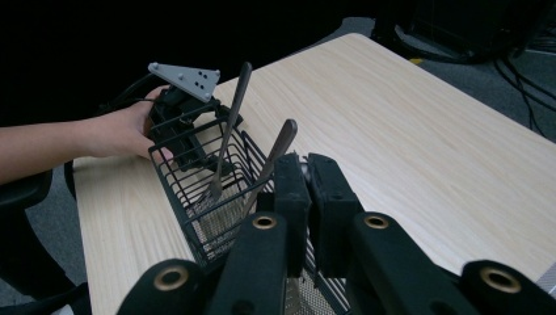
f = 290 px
Looking through the camera, the point at x=85, y=143 is about 13.5 inches away.
In this image, the depth of the point at x=429, y=67 is roughly 60.0 inches.
In this image, the depth of the point at x=165, y=277 is roughly 2.2 inches.
The straight-line distance between the point at x=314, y=290 and the point at x=165, y=277 is 10.5 inches.
